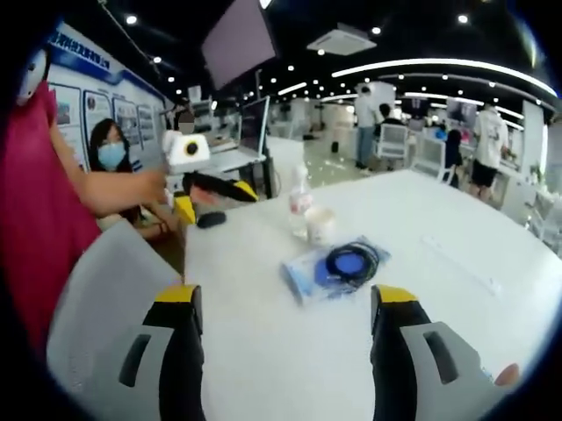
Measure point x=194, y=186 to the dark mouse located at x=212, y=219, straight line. approximately 26.5 centimetres
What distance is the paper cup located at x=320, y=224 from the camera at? approximately 38.2 centimetres
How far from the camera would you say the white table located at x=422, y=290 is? approximately 26.2 centimetres
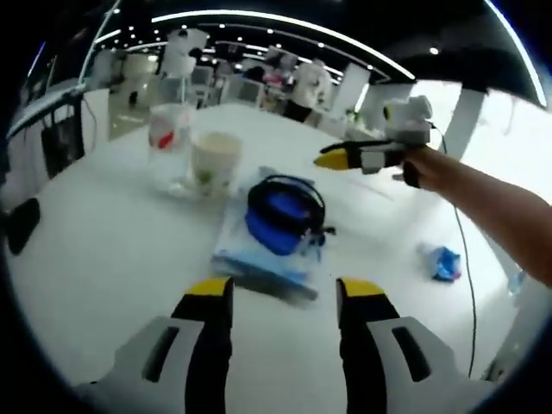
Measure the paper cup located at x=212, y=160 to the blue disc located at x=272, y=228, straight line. approximately 10.3 centimetres
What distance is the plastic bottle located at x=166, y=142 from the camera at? approximately 17.3 centimetres
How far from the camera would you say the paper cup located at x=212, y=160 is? approximately 18.6 centimetres
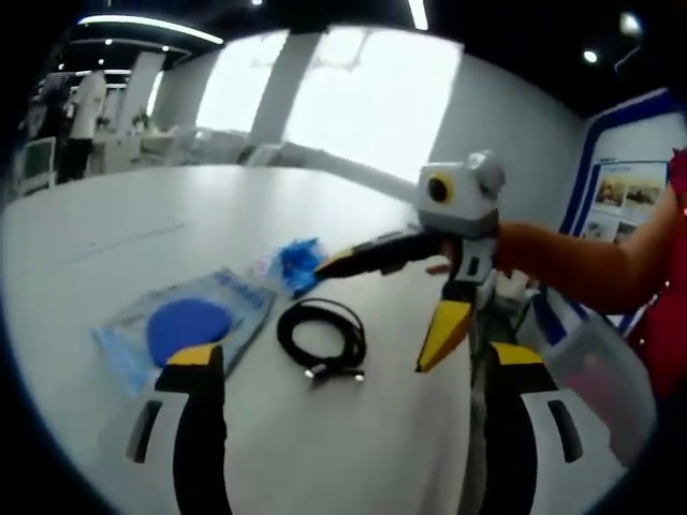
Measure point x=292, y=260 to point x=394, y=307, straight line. approximately 18.5 centimetres
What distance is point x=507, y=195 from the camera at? approximately 182.7 centimetres
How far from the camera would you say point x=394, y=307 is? approximately 37.1 centimetres
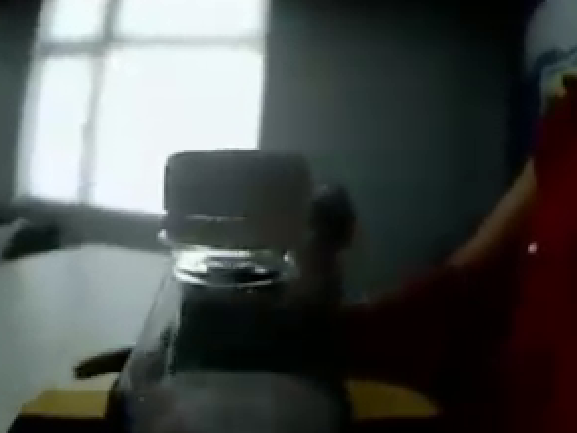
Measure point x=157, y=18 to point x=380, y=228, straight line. approximately 200.4 centimetres
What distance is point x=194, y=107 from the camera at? approximately 254.3 centimetres
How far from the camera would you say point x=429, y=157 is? approximately 246.0 centimetres
